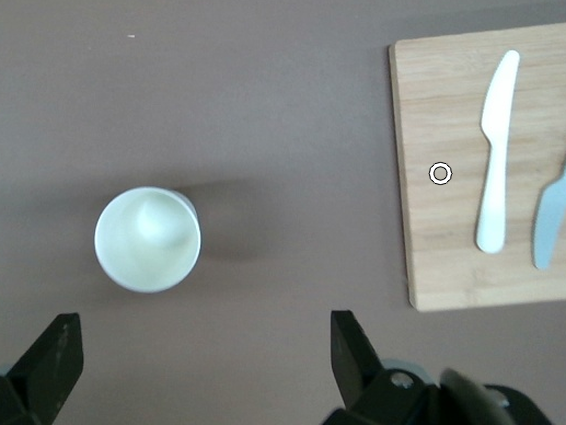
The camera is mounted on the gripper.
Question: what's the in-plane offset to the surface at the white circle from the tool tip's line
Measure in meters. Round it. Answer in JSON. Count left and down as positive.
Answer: {"left_m": -0.19, "down_m": -0.03}

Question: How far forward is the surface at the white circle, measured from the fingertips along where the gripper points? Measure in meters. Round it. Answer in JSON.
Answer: {"estimate_m": 0.20}

